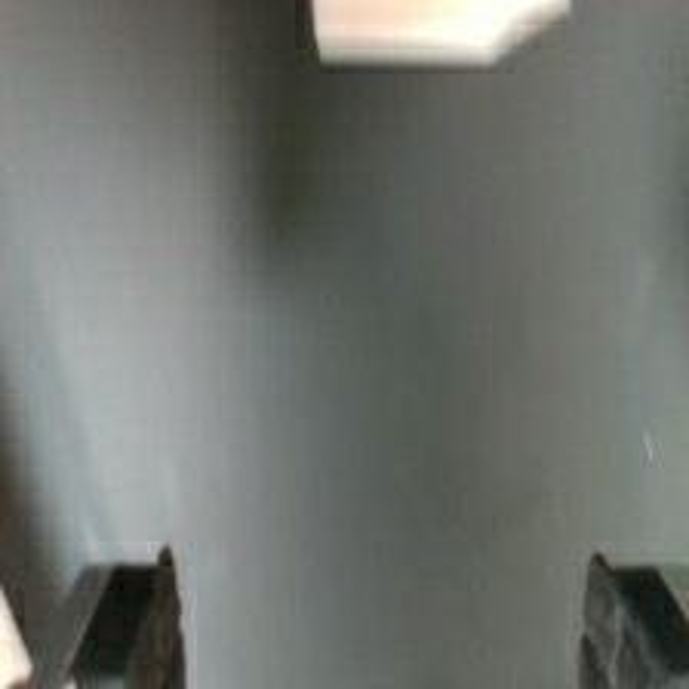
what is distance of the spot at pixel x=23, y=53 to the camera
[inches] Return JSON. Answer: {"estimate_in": 4.1}
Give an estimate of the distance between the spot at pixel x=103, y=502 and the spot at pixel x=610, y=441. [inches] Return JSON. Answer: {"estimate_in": 5.3}
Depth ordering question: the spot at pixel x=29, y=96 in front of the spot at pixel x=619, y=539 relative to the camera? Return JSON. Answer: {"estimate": true}
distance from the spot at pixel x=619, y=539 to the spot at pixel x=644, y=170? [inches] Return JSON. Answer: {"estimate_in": 2.3}
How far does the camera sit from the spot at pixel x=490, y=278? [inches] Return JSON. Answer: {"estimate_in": 4.7}
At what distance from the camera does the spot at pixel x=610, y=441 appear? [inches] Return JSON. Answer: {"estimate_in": 5.1}
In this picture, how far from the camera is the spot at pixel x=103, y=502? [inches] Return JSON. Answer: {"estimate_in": 5.1}
